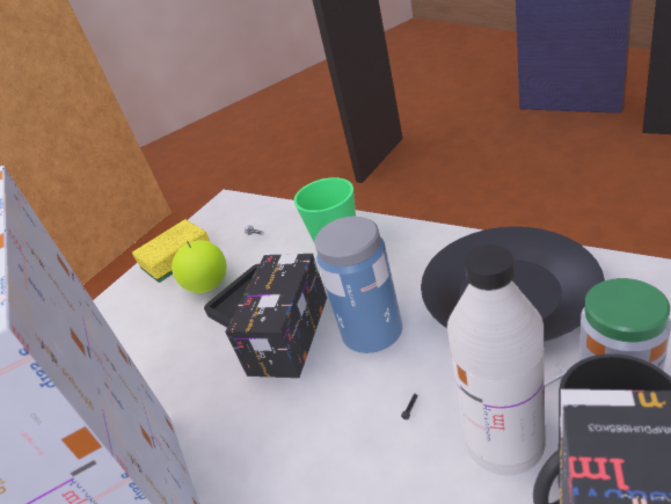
deeper of the bottle seen at (498, 365) and the box seen at (278, 316): box
camera range to the jar seen at (359, 284) (m): 0.523
3D dist point (618, 12) to the sponge seen at (165, 249) (m): 2.083
the sponge seen at (165, 249) depth value (m): 0.777
camera range to point (344, 293) (m): 0.532
closest to lens, point (618, 12) or point (305, 333): point (305, 333)
distant one of point (590, 94), point (345, 189): point (590, 94)
